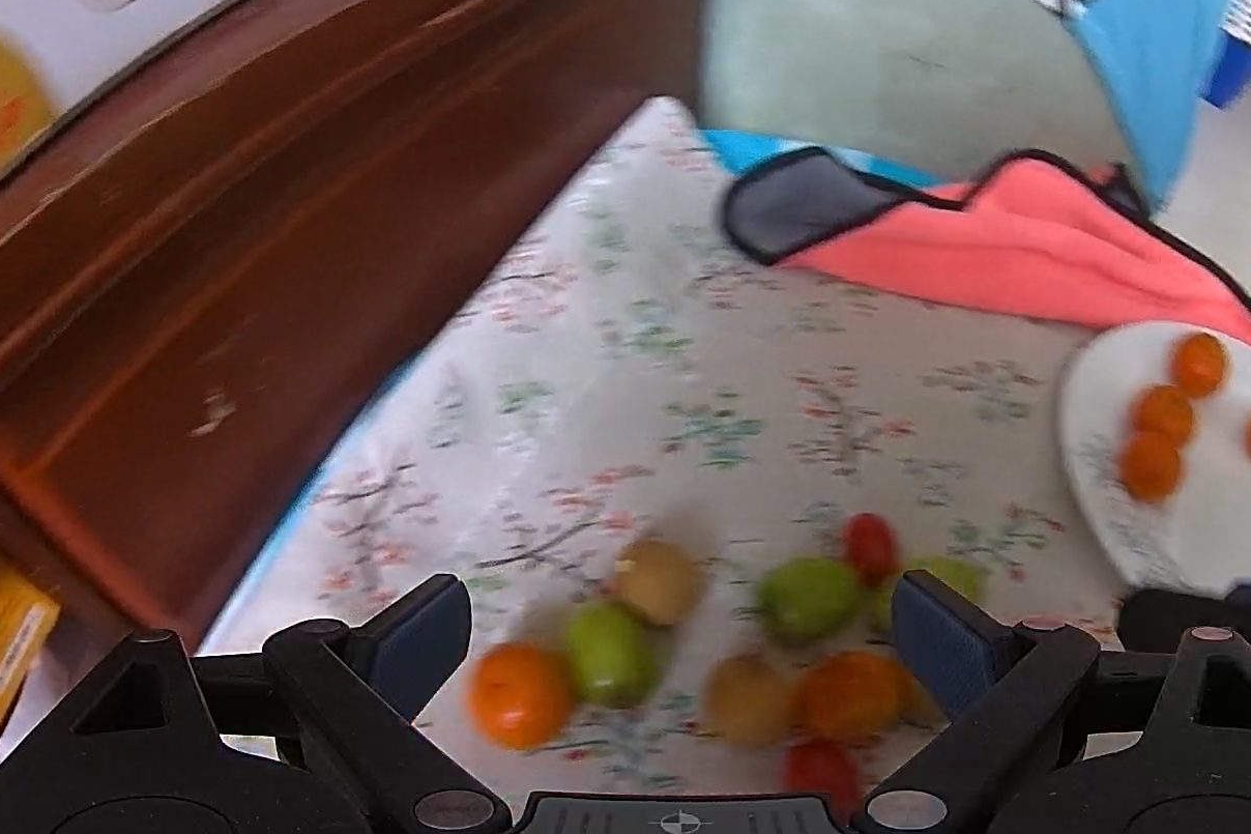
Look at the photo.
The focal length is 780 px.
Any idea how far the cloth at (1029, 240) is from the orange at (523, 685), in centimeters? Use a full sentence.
The straight-line distance between the cloth at (1029, 240) and the orange at (523, 685) is 31.6 cm.

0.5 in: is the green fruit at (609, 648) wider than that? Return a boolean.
True

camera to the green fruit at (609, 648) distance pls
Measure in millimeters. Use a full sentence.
Seen from the camera, the green fruit at (609, 648) lies at a depth of 226 mm.

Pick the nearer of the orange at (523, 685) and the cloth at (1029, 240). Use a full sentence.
The nearer to the camera, of the orange at (523, 685) and the cloth at (1029, 240), is the orange.

